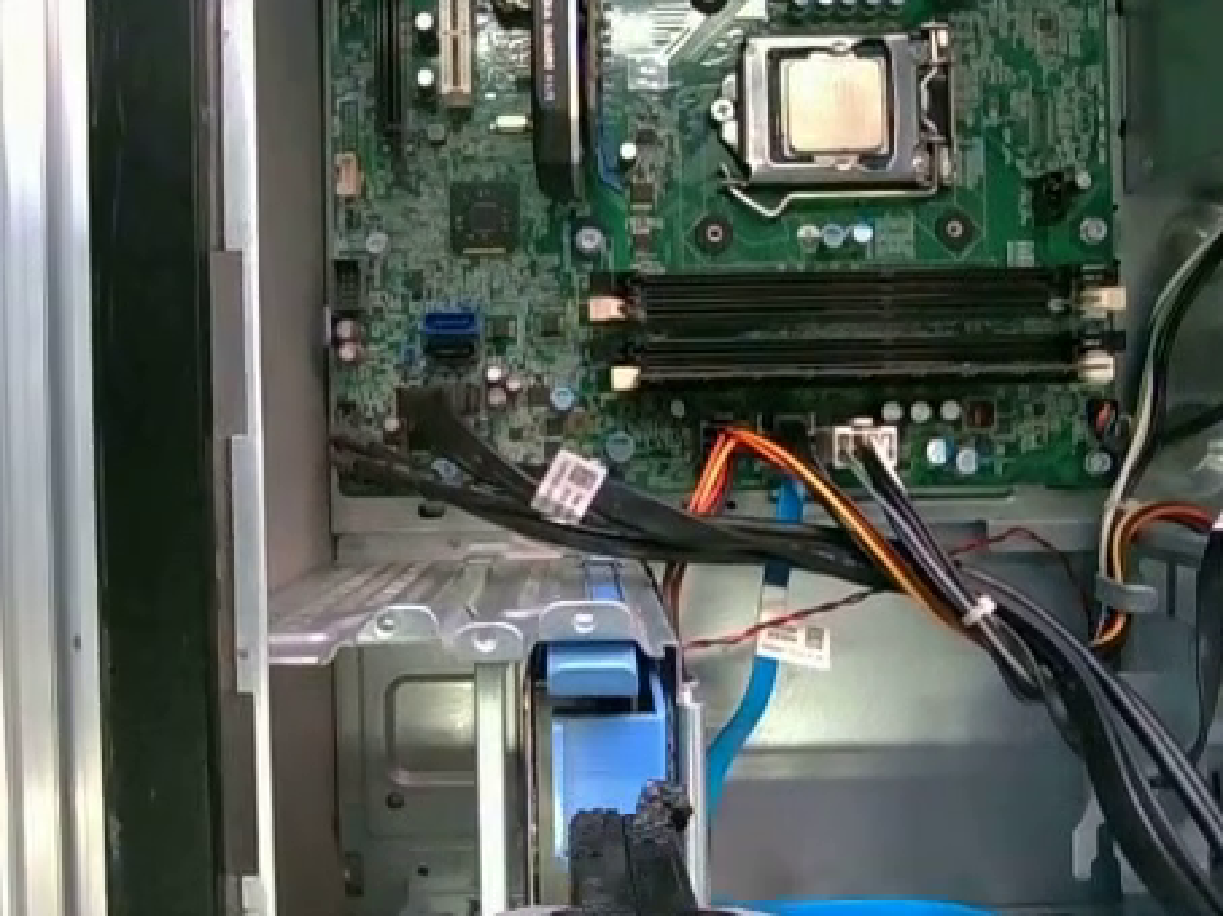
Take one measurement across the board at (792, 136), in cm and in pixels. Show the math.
Real size ≈ 24.3 cm
Opposite edges: (332, 136), (1111, 136)
Size in the image = 1111 - 332 = 779 px
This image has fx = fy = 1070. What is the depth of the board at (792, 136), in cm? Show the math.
Depth = focal length * real size / size in the image = 1070 * 24.3 / 779 = 33.4 cm
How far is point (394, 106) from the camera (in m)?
0.326
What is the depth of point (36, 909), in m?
0.354
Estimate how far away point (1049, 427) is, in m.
0.332
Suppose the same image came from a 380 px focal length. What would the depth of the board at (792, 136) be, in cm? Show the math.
Depth = focal length * real size / size in the image = 380 * 24.3 / 779 = 11.9 cm
